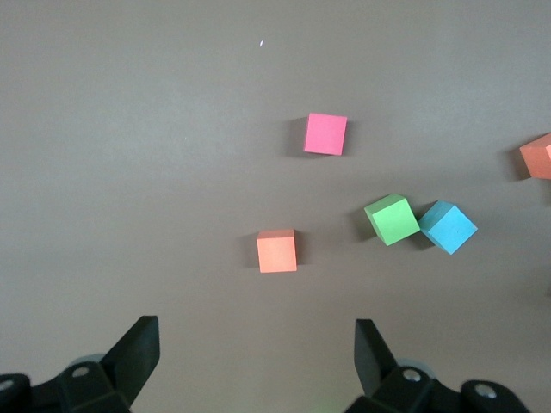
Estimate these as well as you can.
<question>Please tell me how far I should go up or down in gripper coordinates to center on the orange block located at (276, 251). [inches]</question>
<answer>Down: 1.7 inches.</answer>
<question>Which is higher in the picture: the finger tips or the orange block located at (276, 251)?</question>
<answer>The orange block located at (276, 251).</answer>
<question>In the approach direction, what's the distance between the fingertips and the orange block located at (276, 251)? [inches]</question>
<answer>Around 15.5 inches.</answer>
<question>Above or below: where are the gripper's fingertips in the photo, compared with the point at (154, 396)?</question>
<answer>Above.</answer>
